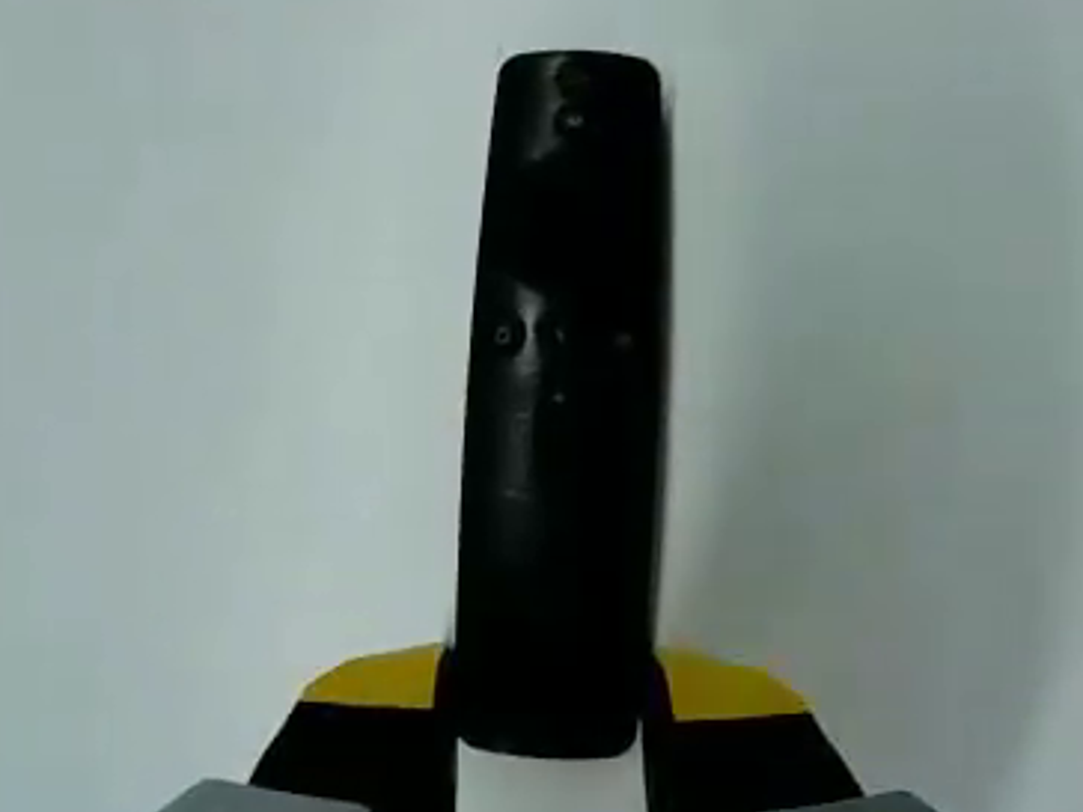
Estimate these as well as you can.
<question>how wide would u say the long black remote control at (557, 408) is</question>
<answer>0.040 m.</answer>
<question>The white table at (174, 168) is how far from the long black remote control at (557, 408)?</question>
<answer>0.132 m.</answer>
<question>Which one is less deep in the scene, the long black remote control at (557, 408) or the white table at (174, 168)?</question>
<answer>The long black remote control.</answer>
